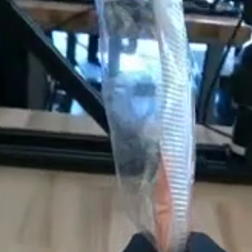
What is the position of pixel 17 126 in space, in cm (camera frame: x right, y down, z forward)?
(-14.8, 0.2, 68.6)

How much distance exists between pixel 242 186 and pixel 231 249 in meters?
0.133

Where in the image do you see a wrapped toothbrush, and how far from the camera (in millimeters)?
[142, 73], 112 millimeters

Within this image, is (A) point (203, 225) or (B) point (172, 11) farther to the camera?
(A) point (203, 225)

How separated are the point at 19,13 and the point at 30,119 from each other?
0.209m

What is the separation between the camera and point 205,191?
1.900ft

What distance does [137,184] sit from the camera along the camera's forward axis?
0.107 m

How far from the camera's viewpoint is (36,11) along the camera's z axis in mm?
1521

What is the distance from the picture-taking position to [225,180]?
602 mm

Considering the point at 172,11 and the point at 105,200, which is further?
the point at 105,200

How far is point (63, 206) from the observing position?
1.729ft

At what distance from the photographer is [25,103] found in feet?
5.326

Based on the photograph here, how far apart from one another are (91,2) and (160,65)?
5.033 ft

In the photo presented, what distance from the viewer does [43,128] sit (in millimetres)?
685

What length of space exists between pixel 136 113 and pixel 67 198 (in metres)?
0.442

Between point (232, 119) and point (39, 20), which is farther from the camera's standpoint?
point (39, 20)

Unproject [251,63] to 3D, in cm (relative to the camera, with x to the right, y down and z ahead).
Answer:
(14.0, -6.9, 56.6)

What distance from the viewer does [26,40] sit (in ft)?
1.796
